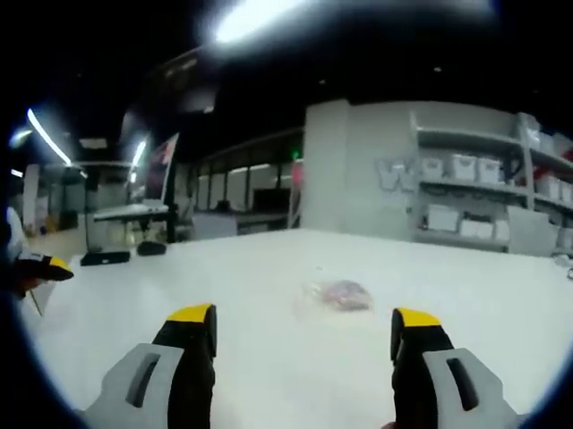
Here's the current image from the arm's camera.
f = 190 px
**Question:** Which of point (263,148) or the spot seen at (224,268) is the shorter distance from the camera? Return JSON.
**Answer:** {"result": "spot seen at (224,268)"}

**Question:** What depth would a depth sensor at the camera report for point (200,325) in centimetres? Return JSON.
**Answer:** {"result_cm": 7.8}

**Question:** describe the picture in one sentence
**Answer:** A fisheye wrist view shows two gripper fingers over a white surface with a small clear, pinkish plastic-looking item on it, and shelves of bins and desks in the background.

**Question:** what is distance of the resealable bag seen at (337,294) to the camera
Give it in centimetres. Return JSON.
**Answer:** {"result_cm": 31.1}

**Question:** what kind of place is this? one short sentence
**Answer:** It looks like an indoor lab or office workspace with strip lights and storage shelves.

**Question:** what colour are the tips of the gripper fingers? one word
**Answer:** Yellow

